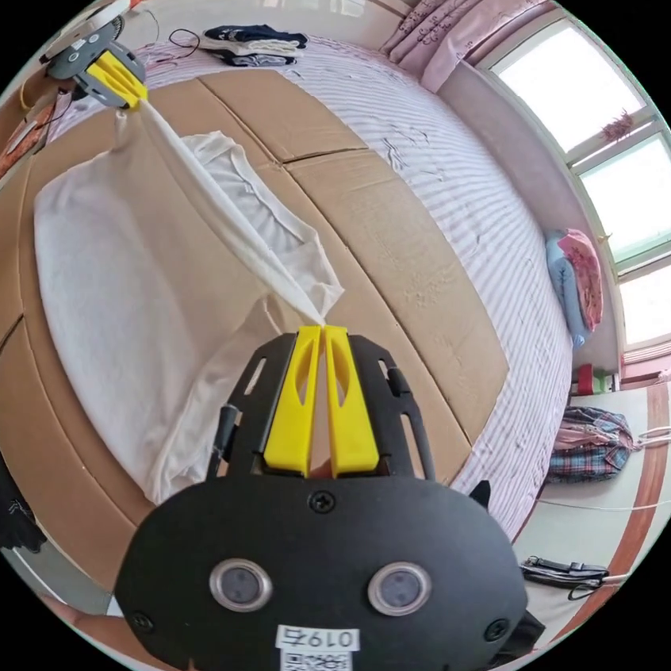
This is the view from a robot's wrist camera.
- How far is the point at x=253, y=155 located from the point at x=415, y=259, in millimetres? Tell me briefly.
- About 583 mm, straight-line.
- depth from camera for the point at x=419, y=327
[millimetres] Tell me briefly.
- Around 615 mm.
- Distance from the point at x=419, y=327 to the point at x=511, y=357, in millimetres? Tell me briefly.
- Looks like 623 mm.
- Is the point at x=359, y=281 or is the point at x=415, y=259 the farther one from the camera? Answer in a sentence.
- The point at x=415, y=259, it's more distant.
